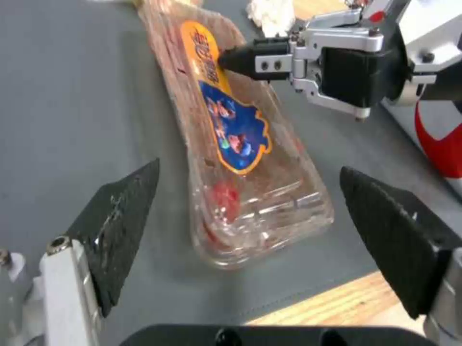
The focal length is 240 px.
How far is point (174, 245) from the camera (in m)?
0.143
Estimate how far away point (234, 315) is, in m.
0.136
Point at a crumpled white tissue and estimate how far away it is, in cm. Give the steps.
Location: (269, 14)
Opposite edges: (249, 18), (295, 18)
Size in pixels = 295 - 249 = 46 px
Actual size ≈ 7.1 cm
Depth = focal length × actual size / size in pixels = 240 × 7.1 / 46 = 37.0 cm
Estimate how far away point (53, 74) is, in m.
0.172
